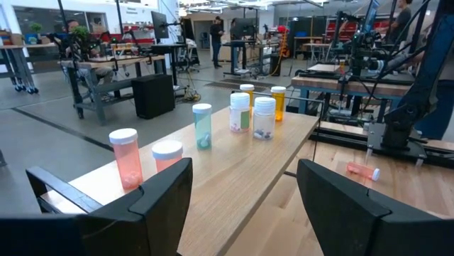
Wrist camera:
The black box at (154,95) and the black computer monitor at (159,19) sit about 128.3 centimetres from each other.
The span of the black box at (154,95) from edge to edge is 56.5 centimetres.
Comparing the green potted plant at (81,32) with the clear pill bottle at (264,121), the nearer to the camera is the clear pill bottle.
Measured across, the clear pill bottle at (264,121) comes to 3.2 centimetres.
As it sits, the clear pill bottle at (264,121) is 6.0 centimetres tall.
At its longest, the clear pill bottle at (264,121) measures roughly 6.4 centimetres.
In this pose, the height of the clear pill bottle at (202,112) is 6.1 centimetres.
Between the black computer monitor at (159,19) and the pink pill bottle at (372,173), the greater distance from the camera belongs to the black computer monitor.
